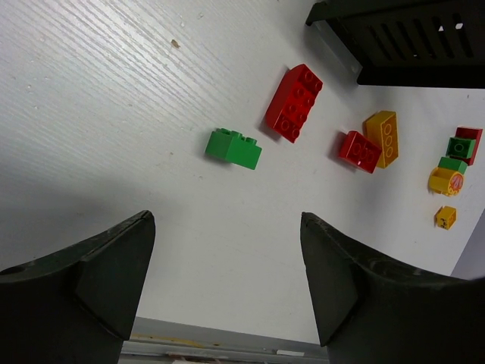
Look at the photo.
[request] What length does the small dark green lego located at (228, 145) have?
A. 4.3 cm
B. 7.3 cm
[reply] A
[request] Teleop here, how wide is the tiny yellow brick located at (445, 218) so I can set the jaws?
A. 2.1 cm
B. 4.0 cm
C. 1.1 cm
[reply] B
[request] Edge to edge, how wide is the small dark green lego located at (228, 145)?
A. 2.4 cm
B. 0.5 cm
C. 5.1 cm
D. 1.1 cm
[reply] A
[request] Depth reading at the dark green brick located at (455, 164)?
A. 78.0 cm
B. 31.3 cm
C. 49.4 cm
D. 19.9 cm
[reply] C
